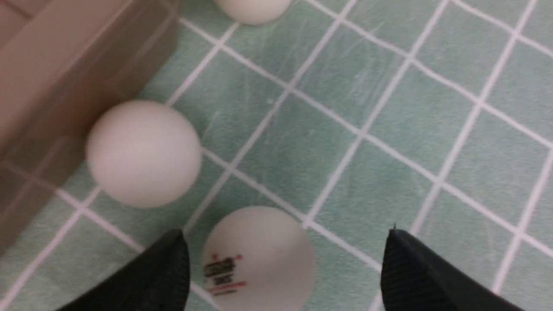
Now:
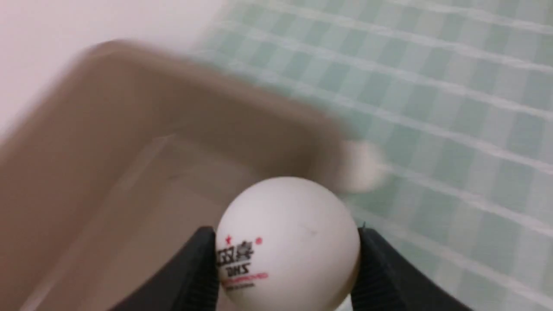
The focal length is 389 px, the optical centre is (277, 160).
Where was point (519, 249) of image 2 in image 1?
[529, 144]
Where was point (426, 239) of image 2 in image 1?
[406, 112]
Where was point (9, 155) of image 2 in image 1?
out of view
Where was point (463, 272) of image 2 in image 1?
[450, 164]
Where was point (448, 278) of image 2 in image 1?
[428, 170]
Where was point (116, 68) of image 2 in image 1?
out of view
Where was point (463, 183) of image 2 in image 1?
[470, 43]
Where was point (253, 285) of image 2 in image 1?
moved
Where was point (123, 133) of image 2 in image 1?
out of view
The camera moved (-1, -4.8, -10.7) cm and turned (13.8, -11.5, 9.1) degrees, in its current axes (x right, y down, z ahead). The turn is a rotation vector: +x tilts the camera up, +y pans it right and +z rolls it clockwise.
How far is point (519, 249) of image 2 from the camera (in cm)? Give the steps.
Same point in image 1: (529, 144)
Lens distortion: small
Corrected for the turn = (529, 144) rotated by (-13.8, 11.5, -9.1) degrees = (662, 190)
Parallax in x = 662 - 519 = 143 px
Pixels from centre = 662 - 277 = 385 px
Depth = (focal length * move right - pixels from centre * move ahead) / parallax = (389 * (-1) - 385 * (-10.7)) / 143 = (-389 - (-4119.5)) / 143 = 3730.5 / 143 = 26.1 cm
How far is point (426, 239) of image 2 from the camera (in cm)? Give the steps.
Same point in image 1: (406, 112)
Lens distortion: small
Corrected for the turn = (406, 112) rotated by (-13.8, 11.5, -9.1) degrees = (496, 178)
Parallax in x = 496 - 426 = 70 px
Pixels from centre = 496 - 277 = 219 px
Depth = (focal length * move right - pixels from centre * move ahead) / parallax = (389 * (-1) - 219 * (-10.7)) / 70 = (-389 - (-2343.3)) / 70 = 1954.3 / 70 = 27.9 cm
